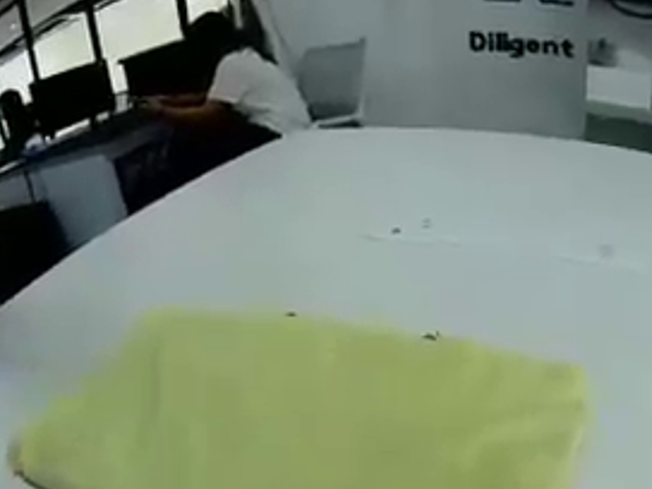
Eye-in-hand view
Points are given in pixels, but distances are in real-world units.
how far apart pixel (137, 200) and pixel (274, 113) About 718 millimetres apart.
For this image, is the camera closer to pixel (382, 475) or not, when compared with pixel (260, 303)? yes
From the camera, how far is pixel (581, 473)? 233 millimetres.
Depth to pixel (274, 113), please. I'd estimate 2124 millimetres.
How much distance lies between pixel (382, 475) and pixel (564, 408), point to point? Best guess: 123 millimetres.
What is the Euclidean distance between pixel (260, 303) and pixel (581, 473)? It comes to 310 millimetres.
Who is nearer to the camera, pixel (564, 408) or pixel (192, 99)? Going with pixel (564, 408).
